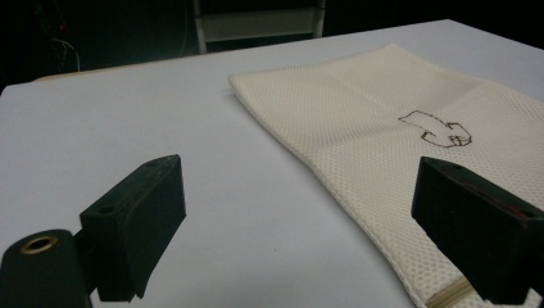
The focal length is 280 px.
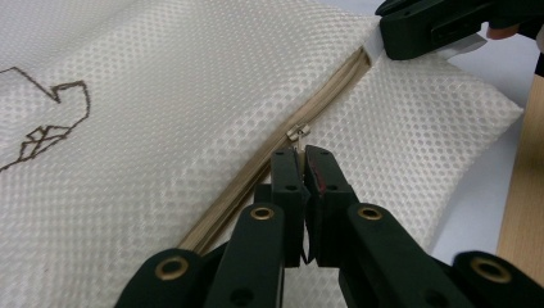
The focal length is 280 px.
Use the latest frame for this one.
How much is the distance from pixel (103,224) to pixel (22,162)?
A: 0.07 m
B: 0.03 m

A

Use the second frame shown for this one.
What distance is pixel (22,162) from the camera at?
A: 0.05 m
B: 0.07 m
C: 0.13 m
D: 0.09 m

C

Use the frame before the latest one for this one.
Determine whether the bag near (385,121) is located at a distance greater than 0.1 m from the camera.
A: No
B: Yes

B

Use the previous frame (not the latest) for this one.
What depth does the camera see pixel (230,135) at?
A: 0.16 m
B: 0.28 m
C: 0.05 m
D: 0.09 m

B

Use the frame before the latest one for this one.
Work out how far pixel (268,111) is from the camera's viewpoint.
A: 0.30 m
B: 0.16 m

A

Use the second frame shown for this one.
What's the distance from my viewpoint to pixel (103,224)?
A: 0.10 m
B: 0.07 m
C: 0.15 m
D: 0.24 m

A

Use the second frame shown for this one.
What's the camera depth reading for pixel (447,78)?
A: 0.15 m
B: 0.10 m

A

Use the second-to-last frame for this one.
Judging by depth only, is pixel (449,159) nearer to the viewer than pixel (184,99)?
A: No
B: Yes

B

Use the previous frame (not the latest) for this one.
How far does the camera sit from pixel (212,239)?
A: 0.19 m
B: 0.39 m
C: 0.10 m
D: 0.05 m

A

